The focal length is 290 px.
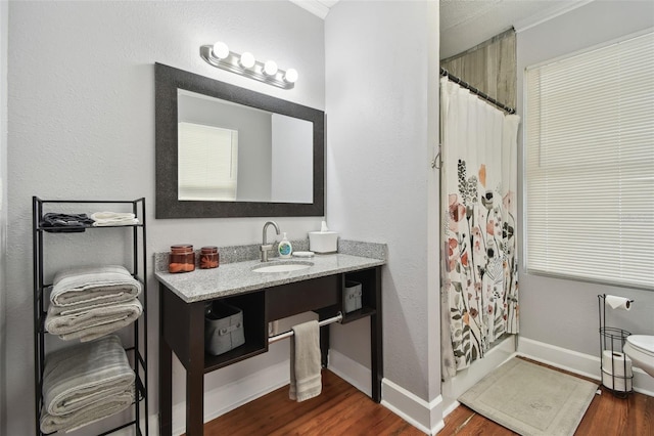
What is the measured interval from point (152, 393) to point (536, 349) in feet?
8.52

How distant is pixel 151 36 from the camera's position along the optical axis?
57.2 inches

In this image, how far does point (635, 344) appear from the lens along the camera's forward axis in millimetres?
1586

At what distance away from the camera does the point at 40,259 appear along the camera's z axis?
1094 millimetres

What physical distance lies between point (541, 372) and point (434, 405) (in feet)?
3.49

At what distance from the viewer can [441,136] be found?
1613 mm

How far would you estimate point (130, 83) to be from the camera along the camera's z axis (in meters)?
1.39

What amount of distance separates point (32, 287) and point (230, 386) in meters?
1.07

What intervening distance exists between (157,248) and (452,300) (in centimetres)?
161

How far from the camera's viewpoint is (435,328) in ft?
5.09

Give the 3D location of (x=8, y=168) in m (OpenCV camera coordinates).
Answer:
(-1.23, -0.19, 1.12)

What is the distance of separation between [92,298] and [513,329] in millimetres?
2651

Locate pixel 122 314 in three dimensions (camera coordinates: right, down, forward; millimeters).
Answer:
(-765, 361, 1074)

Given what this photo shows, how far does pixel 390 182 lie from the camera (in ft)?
5.49

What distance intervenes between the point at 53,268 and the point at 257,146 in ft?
3.75

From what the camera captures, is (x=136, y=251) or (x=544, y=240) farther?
(x=544, y=240)

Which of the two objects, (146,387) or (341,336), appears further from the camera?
(341,336)

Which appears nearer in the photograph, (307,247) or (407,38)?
(407,38)

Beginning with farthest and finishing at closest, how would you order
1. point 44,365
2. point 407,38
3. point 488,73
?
point 488,73
point 407,38
point 44,365

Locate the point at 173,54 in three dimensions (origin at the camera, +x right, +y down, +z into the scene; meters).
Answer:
(-0.81, -0.86, 1.52)

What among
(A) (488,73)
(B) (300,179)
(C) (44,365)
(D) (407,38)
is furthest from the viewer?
(A) (488,73)

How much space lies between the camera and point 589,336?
6.57 feet

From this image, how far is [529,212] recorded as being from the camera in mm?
2273
